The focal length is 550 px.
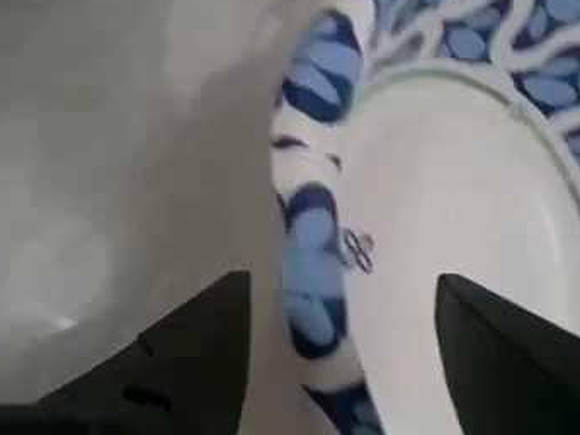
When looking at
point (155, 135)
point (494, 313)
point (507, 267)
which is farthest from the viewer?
point (507, 267)

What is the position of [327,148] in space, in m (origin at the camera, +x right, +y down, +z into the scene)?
(0.007, -0.012, 0.099)

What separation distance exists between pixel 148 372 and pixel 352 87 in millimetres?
65

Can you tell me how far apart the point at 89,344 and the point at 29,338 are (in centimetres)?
1.1

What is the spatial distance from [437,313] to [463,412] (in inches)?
0.69

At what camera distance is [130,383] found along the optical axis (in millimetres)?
63

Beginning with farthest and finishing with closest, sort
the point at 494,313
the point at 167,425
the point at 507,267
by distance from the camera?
1. the point at 507,267
2. the point at 494,313
3. the point at 167,425

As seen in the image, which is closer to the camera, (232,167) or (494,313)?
(494,313)

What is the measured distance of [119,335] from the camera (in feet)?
0.36

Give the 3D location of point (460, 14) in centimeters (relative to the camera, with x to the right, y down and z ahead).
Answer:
(4.9, -5.9, 15.7)

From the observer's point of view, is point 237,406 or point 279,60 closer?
point 237,406

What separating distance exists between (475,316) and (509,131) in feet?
0.41

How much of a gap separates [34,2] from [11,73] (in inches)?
0.72

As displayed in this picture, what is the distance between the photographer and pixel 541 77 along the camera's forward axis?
183mm

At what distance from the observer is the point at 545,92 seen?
0.610 feet

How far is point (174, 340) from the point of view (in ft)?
0.24

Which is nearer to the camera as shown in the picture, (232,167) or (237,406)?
(237,406)

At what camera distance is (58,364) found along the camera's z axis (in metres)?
0.10

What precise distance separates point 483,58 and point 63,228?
138 mm

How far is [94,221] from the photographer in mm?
113

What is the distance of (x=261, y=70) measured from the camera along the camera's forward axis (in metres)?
0.15

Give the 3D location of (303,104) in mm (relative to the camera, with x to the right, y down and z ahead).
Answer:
(2, -20, 97)

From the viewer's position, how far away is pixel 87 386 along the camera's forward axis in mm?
63
